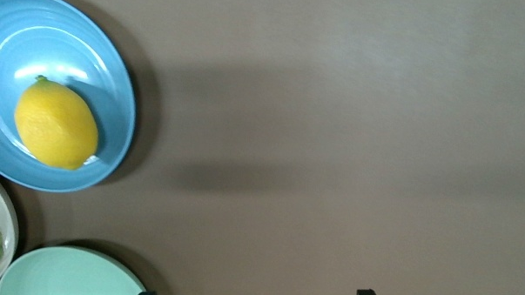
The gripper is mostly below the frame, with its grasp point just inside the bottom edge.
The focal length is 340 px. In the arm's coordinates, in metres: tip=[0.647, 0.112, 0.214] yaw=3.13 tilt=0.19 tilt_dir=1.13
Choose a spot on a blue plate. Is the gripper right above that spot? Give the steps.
Blue plate: at (49, 39)
Where the gripper would land: (284, 170)
Error right in the image ≈ -0.233 m
Error up in the image ≈ 0.138 m
Image right, in the arm's axes = (cos(yaw), sin(yaw)) = (cos(3.13), sin(3.13)) = (-1.000, 0.012)
Image up, in the arm's axes = (-sin(yaw), cos(yaw)) = (-0.012, -1.000)
Move = error right * image right + error up * image up = -0.233 * (-1.000, 0.012) + 0.138 * (-0.012, -1.000) = (0.231, -0.141) m
New position = tip + move = (0.647, 0.112) + (0.231, -0.141) = (0.878, -0.029) m
Distance to move = sqrt(0.231^2 + (-0.141)^2) = 0.271 m
Lined up (within 0.02 m)? 0.271 >= 0.02, so no
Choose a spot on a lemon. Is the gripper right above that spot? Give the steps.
Lemon: at (55, 122)
Where the gripper would land: (284, 170)
Error right in the image ≈ -0.204 m
Error up in the image ≈ 0.064 m
Image right, in the arm's axes = (cos(yaw), sin(yaw)) = (cos(3.13), sin(3.13)) = (-1.000, 0.012)
Image up, in the arm's axes = (-sin(yaw), cos(yaw)) = (-0.012, -1.000)
Move = error right * image right + error up * image up = -0.204 * (-1.000, 0.012) + 0.064 * (-0.012, -1.000) = (0.203, -0.066) m
New position = tip + move = (0.647, 0.112) + (0.203, -0.066) = (0.850, 0.046) m
Distance to move = sqrt(0.203^2 + (-0.066)^2) = 0.213 m
Lined up (within 0.02 m)? 0.213 >= 0.02, so no
